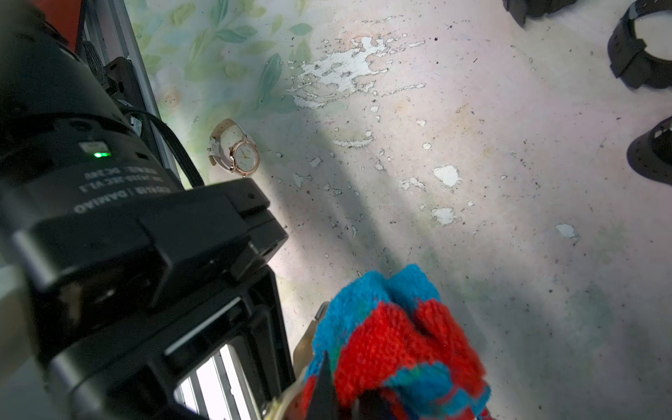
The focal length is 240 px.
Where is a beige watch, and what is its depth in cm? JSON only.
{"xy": [239, 161], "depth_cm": 25.4}
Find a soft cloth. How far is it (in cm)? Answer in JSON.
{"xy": [390, 336], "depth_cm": 7.0}
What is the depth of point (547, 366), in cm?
18.0
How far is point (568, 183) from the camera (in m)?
0.198
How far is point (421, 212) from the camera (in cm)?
21.5
